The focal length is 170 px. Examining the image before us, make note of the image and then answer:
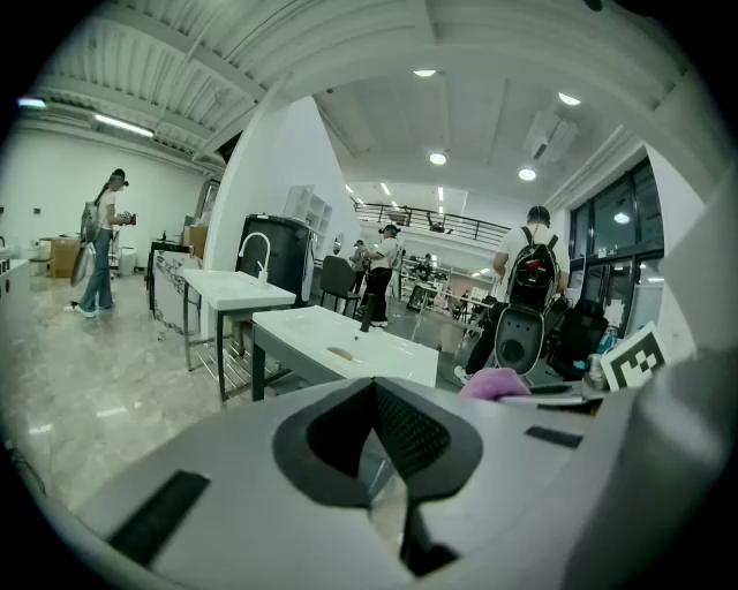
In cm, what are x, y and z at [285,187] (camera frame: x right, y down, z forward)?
(-125.3, -157.2, 219.1)

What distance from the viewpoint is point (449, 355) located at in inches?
75.11

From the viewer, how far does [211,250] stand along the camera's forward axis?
111.1cm

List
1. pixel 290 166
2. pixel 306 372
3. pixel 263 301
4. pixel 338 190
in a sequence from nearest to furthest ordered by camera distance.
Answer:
pixel 306 372 → pixel 263 301 → pixel 290 166 → pixel 338 190

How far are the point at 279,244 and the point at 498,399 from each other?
1533 mm

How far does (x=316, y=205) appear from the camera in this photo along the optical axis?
9.159 feet

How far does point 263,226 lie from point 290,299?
0.83m

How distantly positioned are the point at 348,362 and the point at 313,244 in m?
1.48

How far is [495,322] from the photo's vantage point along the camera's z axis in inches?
47.29

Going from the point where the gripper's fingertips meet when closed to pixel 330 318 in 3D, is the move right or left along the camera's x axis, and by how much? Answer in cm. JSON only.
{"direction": "left", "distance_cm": 20.0}

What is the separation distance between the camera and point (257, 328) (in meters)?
0.57

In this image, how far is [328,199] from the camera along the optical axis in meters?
3.15

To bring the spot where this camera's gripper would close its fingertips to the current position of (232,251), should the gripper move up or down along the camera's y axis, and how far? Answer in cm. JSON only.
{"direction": "up", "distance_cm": 41.3}

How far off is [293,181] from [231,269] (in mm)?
1820

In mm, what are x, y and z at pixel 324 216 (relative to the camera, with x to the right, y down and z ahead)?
(-876, -1488, 3129)

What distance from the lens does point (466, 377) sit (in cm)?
139.6

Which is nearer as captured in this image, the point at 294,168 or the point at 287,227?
the point at 287,227

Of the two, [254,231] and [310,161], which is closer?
[254,231]

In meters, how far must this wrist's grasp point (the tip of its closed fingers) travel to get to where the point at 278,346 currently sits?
0.54

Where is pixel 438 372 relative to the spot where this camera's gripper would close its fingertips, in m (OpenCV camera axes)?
(0.633, 0.694, 1.369)

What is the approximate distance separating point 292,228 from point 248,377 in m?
1.14

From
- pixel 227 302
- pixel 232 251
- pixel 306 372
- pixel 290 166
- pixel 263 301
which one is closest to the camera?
pixel 306 372

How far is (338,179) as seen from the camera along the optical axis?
10.803 ft

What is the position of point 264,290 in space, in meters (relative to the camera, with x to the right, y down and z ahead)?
(-0.588, -0.012, 0.882)

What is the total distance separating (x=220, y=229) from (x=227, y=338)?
887 mm

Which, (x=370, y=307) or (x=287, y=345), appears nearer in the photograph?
(x=287, y=345)

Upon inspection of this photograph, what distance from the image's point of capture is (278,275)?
132.4cm
